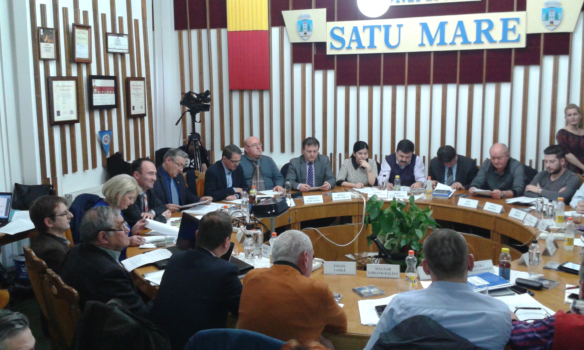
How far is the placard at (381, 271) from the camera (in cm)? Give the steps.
Edges: (366, 271), (400, 272)
True size ~ 20.9 cm
Size in pixels = sqrt((400 - 366)**2 + (272 - 271)**2) = 34 px
Focal length ~ 490 px
Distance = focal length * true size / size in pixels = 490 * 20.9 / 34 = 301.2 cm
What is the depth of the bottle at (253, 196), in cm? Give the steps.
Edges: (253, 185), (252, 205)
True size ~ 19.4 cm
Size in pixels = sqrt((253 - 252)**2 + (205 - 185)**2) = 20 px
Distance = focal length * true size / size in pixels = 490 * 19.4 / 20 = 475.3 cm
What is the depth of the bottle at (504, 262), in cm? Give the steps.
Edges: (505, 247), (503, 278)
True size ~ 18.4 cm
Size in pixels = sqrt((505 - 503)**2 + (278 - 247)**2) = 31 px
Distance = focal length * true size / size in pixels = 490 * 18.4 / 31 = 290.8 cm
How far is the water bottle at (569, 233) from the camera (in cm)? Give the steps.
Edges: (570, 216), (568, 250)
True size ~ 24.2 cm
Size in pixels = sqrt((570 - 568)**2 + (250 - 216)**2) = 34 px
Distance = focal length * true size / size in pixels = 490 * 24.2 / 34 = 348.8 cm
